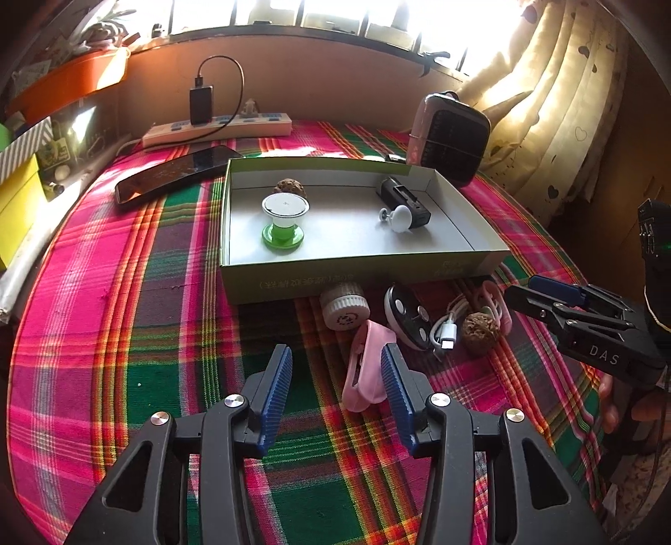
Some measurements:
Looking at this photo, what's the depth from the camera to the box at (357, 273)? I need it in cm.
Close to 16.2 centimeters.
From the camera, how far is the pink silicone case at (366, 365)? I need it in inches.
I'd estimate 4.9 inches.
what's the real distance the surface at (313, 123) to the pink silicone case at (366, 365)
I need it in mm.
About 494 millimeters apart.
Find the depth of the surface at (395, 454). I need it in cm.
Around 11.3 centimeters.
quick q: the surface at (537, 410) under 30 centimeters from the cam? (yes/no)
yes
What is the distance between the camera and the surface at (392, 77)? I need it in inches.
The depth is 17.2 inches.
